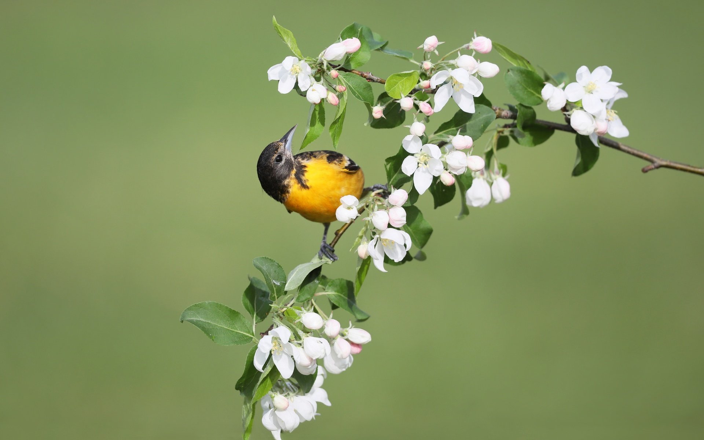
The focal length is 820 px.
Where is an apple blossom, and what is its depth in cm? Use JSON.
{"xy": [456, 88], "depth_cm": 48.0}
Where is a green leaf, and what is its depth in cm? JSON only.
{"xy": [220, 323], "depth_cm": 48.4}
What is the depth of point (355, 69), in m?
0.504
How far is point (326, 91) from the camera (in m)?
0.483
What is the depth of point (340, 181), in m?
0.630
